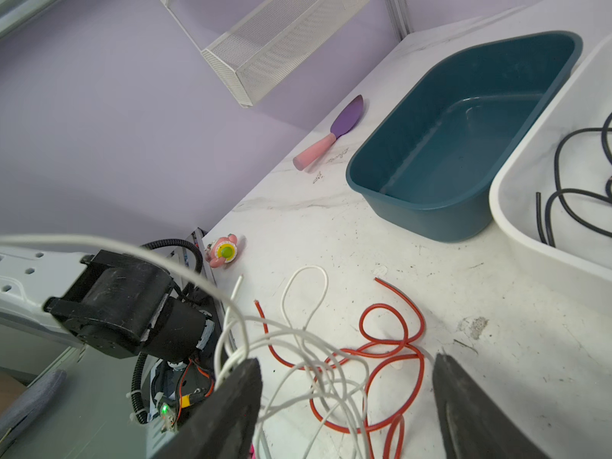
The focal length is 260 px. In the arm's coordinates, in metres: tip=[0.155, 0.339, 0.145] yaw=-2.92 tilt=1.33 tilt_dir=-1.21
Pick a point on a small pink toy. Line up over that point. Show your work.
Small pink toy: at (223, 253)
Going straight down, the gripper lands at: (436, 435)
Error right in the image ≈ -0.264 m
Error up in the image ≈ 0.236 m
Image right, in the arm's axes = (cos(yaw), sin(yaw)) = (cos(-2.92), sin(-2.92)) = (-0.976, -0.220)
Image up, in the arm's axes = (-sin(yaw), cos(yaw)) = (0.220, -0.976)
Move = error right · image right + error up · image up = -0.264 · (-0.976, -0.220) + 0.236 · (0.220, -0.976) = (0.310, -0.172) m
New position = tip + move = (0.155, 0.339) + (0.310, -0.172) = (0.465, 0.167) m
Distance to move = √(0.310² + (-0.172)²) = 0.355 m
Already lined up (within 0.02 m)? 0.355 ≥ 0.02, so no
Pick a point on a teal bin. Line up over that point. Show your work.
Teal bin: at (430, 222)
Going straight down, the gripper lands at: (436, 435)
Error right in the image ≈ 0.043 m, after correcting for the viewing angle (in raw pixels, the point is left of the landing spot)
Error up in the image ≈ 0.127 m
Image right, in the arm's axes = (cos(yaw), sin(yaw)) = (cos(-2.92), sin(-2.92)) = (-0.976, -0.220)
Image up, in the arm's axes = (-sin(yaw), cos(yaw)) = (0.220, -0.976)
Move = error right · image right + error up · image up = 0.043 · (-0.976, -0.220) + 0.127 · (0.220, -0.976) = (-0.014, -0.133) m
New position = tip + move = (0.155, 0.339) + (-0.014, -0.133) = (0.141, 0.206) m
Distance to move = √((-0.014)² + (-0.133)²) = 0.134 m
Already lined up (within 0.02 m)? 0.134 ≥ 0.02, so no
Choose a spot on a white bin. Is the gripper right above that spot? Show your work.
White bin: at (577, 270)
Going straight down, the gripper lands at: (436, 435)
Error right in the image ≈ 0.106 m
Error up in the image ≈ 0.047 m
Image right, in the arm's axes = (cos(yaw), sin(yaw)) = (cos(-2.92), sin(-2.92)) = (-0.976, -0.220)
Image up, in the arm's axes = (-sin(yaw), cos(yaw)) = (0.220, -0.976)
Move = error right · image right + error up · image up = 0.106 · (-0.976, -0.220) + 0.047 · (0.220, -0.976) = (-0.093, -0.069) m
New position = tip + move = (0.155, 0.339) + (-0.093, -0.069) = (0.062, 0.270) m
Distance to move = √((-0.093)² + (-0.069)²) = 0.116 m
Lined up (within 0.02 m)? 0.116 ≥ 0.02, so no
